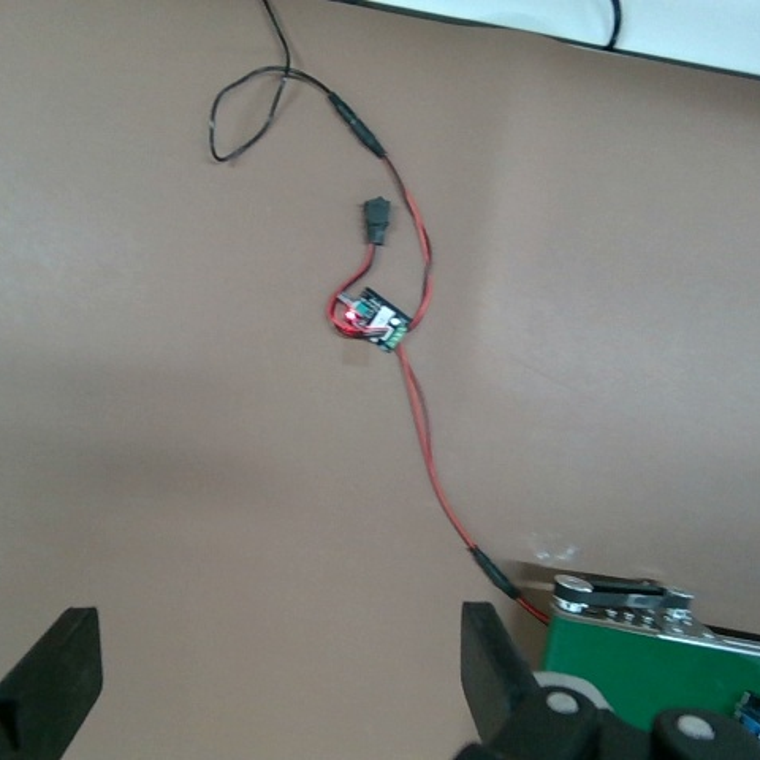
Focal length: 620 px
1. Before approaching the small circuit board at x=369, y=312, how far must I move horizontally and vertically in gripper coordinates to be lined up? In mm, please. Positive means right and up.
49, 93
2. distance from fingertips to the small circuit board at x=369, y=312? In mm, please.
381
